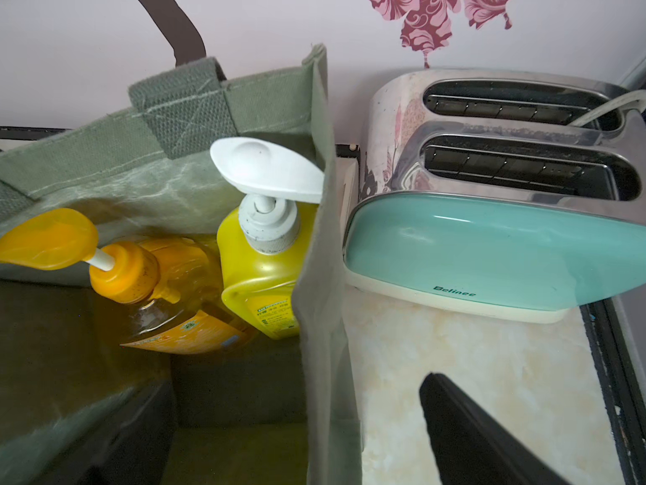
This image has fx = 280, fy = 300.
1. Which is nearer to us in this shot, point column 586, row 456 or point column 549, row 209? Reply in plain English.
Between point column 586, row 456 and point column 549, row 209, the one that comes first in depth is point column 549, row 209.
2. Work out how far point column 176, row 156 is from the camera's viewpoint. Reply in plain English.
From the viewpoint of this photo, point column 176, row 156 is 14.3 cm away.
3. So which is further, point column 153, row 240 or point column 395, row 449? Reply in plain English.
Given point column 153, row 240 and point column 395, row 449, the farther one from the lens is point column 395, row 449.
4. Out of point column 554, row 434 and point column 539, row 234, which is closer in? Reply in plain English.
Point column 554, row 434 and point column 539, row 234 differ in depth, and the closer of them is point column 539, row 234.
